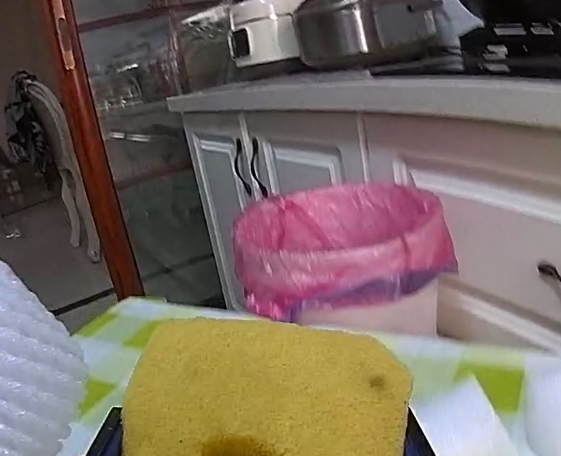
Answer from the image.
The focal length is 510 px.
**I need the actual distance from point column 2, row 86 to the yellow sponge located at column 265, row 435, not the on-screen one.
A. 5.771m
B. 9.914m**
A. 5.771m

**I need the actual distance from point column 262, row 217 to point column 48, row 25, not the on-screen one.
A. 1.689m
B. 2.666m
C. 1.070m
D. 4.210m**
C. 1.070m

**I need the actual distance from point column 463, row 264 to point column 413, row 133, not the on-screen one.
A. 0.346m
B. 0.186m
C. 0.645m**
B. 0.186m

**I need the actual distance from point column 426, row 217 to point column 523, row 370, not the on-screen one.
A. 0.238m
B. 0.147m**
A. 0.238m

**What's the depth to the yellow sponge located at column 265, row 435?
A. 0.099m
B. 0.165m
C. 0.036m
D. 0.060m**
A. 0.099m

